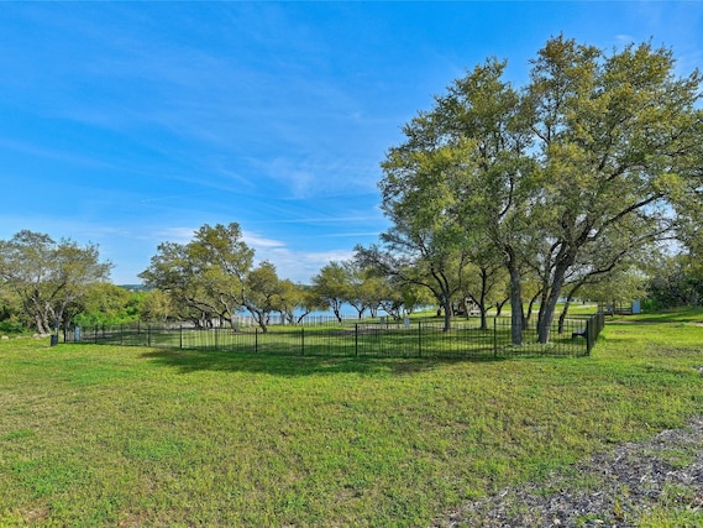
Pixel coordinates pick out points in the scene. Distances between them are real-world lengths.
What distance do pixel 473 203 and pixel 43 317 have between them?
1295 inches

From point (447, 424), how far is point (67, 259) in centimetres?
3158

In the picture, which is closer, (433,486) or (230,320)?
(433,486)

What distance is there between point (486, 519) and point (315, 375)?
678 cm

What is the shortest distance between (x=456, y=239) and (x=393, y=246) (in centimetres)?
1274

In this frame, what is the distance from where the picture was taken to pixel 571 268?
651 inches

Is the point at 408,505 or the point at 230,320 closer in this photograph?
the point at 408,505

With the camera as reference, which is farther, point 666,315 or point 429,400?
point 666,315

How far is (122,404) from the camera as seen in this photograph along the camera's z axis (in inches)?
321

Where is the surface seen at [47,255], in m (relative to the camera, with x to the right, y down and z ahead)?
(-21.84, -0.61, 28.34)

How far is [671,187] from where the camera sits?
34.2 feet

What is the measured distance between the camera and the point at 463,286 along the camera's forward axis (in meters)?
29.4

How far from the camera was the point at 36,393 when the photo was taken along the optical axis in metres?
9.45

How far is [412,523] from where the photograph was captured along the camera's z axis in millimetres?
3928

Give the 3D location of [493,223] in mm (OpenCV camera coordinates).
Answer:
(4557, -1306, 12888)

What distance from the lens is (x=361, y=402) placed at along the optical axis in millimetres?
7686

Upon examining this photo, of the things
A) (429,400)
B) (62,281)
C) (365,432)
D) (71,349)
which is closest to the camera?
(365,432)

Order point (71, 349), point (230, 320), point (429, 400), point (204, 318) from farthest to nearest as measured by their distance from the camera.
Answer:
point (204, 318) > point (230, 320) > point (71, 349) > point (429, 400)

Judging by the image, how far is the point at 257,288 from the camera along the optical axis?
104ft

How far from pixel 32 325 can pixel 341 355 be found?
34.9 m

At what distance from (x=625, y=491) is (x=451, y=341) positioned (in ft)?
39.7

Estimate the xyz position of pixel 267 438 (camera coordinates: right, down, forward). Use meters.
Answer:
(-1.29, 2.68, 6.11)

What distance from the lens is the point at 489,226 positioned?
12871mm
